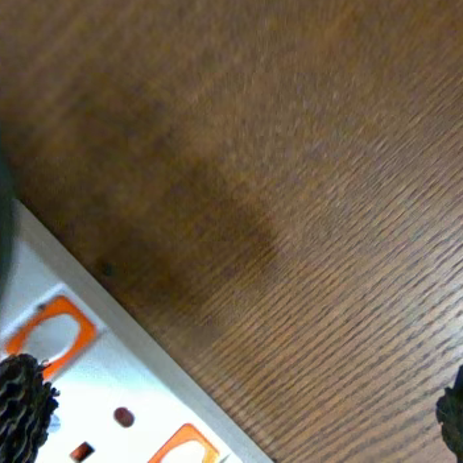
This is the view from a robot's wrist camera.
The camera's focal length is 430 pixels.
Relative to the gripper, how far over to the left or right is the wall controller (centimeters)? Just the number. Count right as positive.
-3.4
What is the depth value of the wall controller (centimeters)? Just the number.
12.6
Which way, up or down in its own camera frame, should the end effector shift to point directly at the wall controller?
down
